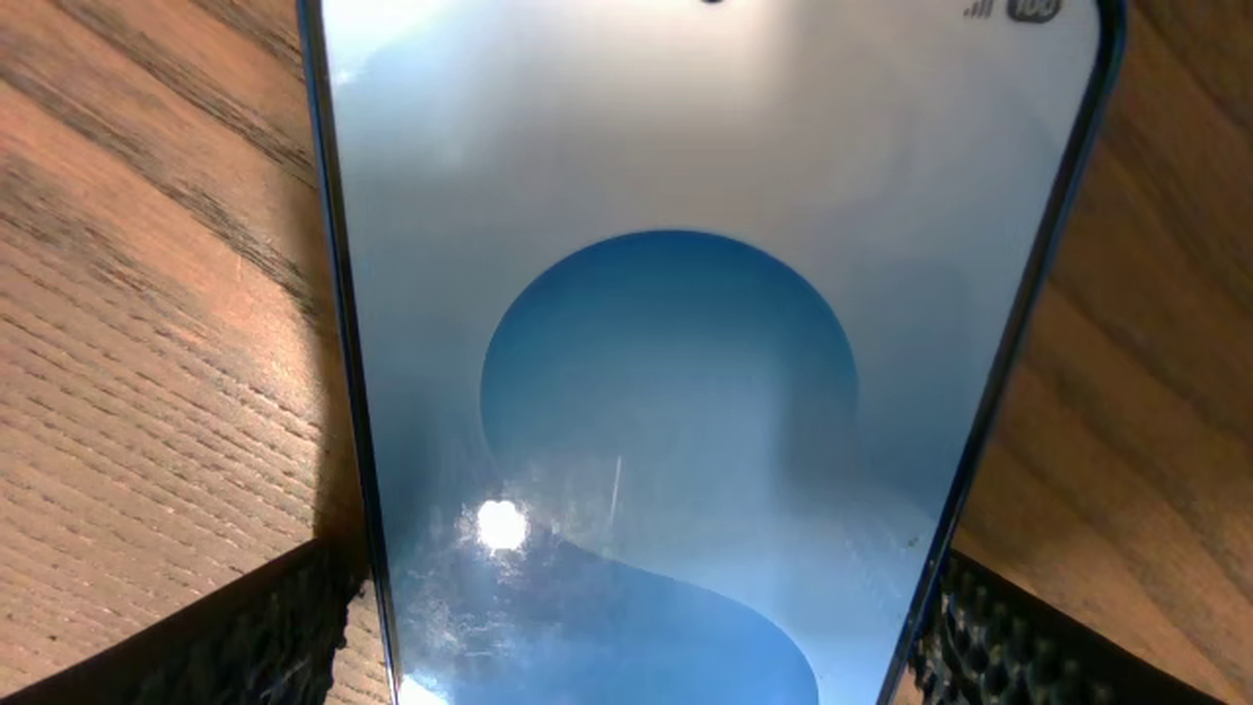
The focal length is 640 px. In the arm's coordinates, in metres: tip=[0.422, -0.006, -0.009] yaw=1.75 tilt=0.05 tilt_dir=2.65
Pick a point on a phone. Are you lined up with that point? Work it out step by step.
Phone: pixel (697, 206)
Spot straight below the gripper: (625, 578)
Offset right in the picture ≈ 0.007 m
Offset up in the picture ≈ 0.057 m
Picture right, in the arm's axes = (cos(yaw), sin(yaw)) = (cos(1.75), sin(1.75)) = (-0.178, 0.984)
Picture up, in the arm's axes = (-sin(yaw), cos(yaw)) = (-0.984, -0.178)
Move = offset right × picture right + offset up × picture up = 0.007 × (-0.178, 0.984) + 0.057 × (-0.984, -0.178) = (-0.057, -0.003) m
New position = tip + move = (0.422, -0.006) + (-0.057, -0.003) = (0.365, -0.009) m
Distance to move = √((-0.057)² + (-0.003)²) = 0.057 m
Lined up (within 0.02 m)? 0.057 ≥ 0.02, so no
